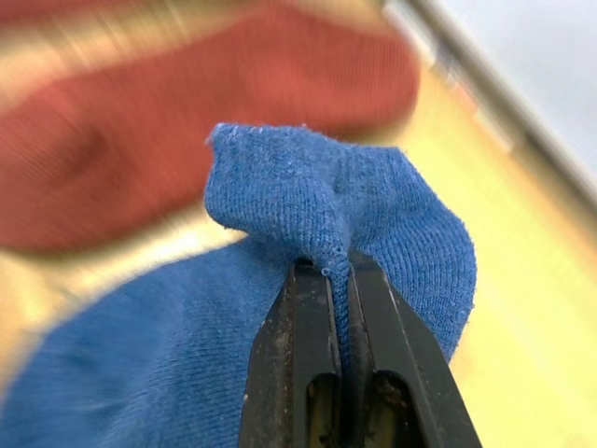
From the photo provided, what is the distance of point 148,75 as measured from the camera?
0.167 m

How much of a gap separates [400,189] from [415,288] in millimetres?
32

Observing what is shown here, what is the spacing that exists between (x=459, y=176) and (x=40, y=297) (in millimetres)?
184

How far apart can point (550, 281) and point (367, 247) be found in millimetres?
104

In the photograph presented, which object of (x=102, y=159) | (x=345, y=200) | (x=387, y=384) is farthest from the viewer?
(x=102, y=159)

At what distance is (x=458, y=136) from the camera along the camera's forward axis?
0.185 meters

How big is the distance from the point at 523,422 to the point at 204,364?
0.397ft

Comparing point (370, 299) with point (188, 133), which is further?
point (188, 133)

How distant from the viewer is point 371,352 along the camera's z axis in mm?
61

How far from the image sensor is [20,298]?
127mm

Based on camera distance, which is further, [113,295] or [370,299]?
[113,295]

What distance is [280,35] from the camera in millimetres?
189

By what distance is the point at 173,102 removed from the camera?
16.2 centimetres

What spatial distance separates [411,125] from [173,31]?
0.426 feet

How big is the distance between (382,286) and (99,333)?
86 mm

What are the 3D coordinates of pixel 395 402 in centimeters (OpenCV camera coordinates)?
(1.6, 3.0, 5.9)

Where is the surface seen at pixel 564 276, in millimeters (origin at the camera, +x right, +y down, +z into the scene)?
(118, 24, 159)

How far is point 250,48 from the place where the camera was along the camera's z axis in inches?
7.19

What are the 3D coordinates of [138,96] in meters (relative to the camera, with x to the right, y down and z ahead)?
(-0.071, -0.056, 0.161)

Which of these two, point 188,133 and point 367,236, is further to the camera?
point 188,133

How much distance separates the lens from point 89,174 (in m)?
0.145

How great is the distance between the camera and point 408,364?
0.060 meters

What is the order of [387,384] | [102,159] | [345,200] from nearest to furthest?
[387,384]
[345,200]
[102,159]
